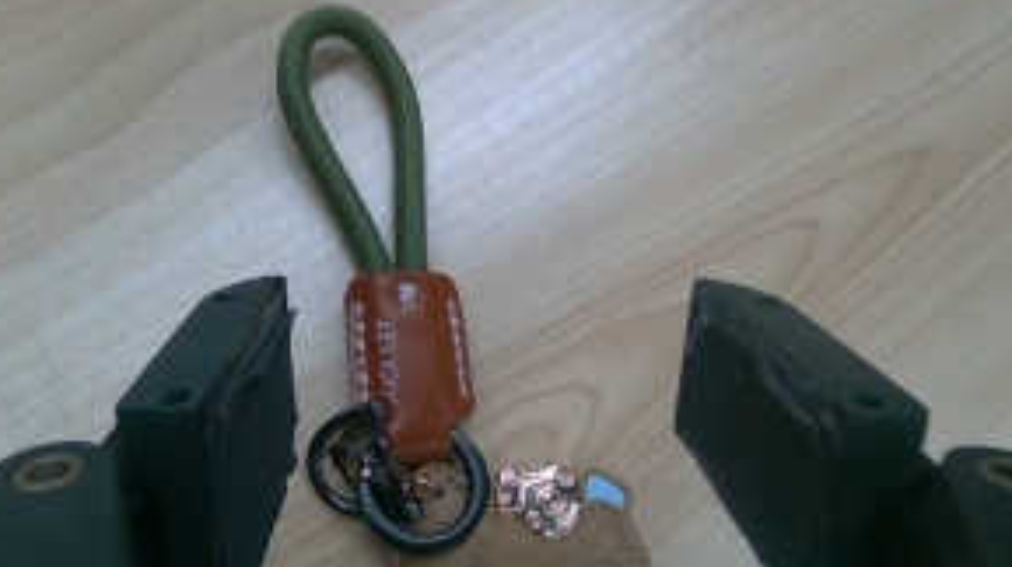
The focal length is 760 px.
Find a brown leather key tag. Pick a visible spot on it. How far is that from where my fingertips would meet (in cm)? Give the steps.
Where the fingertips would meet: at (509, 360), depth ≈ 11.2 cm
Brown leather key tag: at (407, 330), depth ≈ 16.1 cm
Forward = object depth − fingertip depth = 16.1 − 11.2 = 4.9 cm
Right of the fingertips ≈ -1.7 cm
Down from the fingertips ≈ -0.5 cm
Straight-line distance = √(forward² + right² + down²) = √(4.9² + (-1.7)² + (-0.5)²) = 5.2 cm
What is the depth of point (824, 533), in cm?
8.0
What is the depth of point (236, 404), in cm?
8.6
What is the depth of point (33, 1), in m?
0.176
